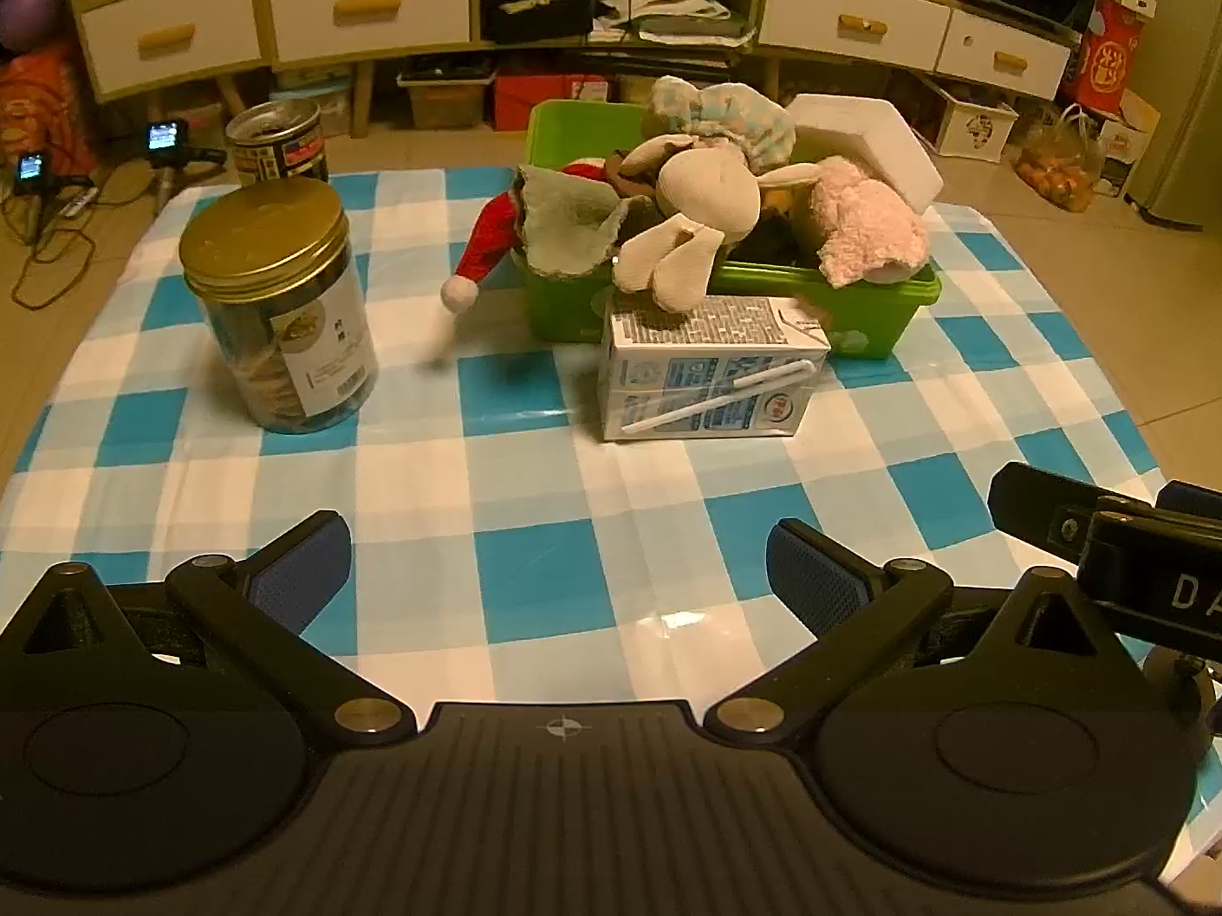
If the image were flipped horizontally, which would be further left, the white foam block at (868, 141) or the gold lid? the white foam block
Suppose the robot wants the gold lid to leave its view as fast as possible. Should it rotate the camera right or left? right
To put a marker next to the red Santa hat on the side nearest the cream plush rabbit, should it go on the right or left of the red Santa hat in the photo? right
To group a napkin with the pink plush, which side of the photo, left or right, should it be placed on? right
